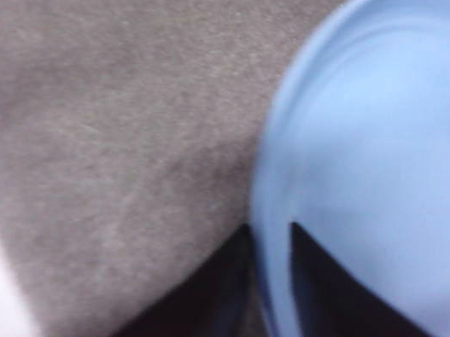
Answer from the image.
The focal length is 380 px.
- Gripper-to-blue plate seen at (397,149) alignment offset, please.
[a] left: 5.2 centimetres and up: 1.3 centimetres
[b] right: 5.2 centimetres and up: 1.3 centimetres
- b
- how far forward must the claw go to be level with the blue plate seen at (397,149)
[a] 2.2 centimetres
[b] 4.4 centimetres
- b
